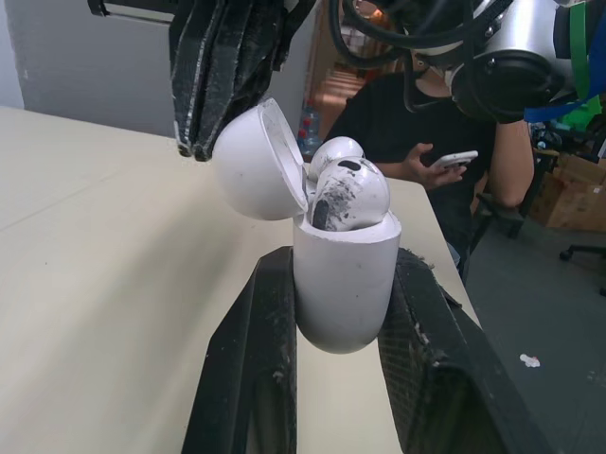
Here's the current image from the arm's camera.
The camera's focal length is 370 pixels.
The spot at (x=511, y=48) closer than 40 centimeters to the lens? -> Yep.
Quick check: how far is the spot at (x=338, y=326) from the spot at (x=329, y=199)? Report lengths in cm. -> I'd say 2.5 centimeters.
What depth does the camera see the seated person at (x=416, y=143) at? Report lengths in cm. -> 90.0 centimeters or so.
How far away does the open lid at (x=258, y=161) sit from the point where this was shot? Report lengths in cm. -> Around 6.3 centimeters.
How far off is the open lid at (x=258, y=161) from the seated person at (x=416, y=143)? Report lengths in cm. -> Straight line: 90.4 centimeters.
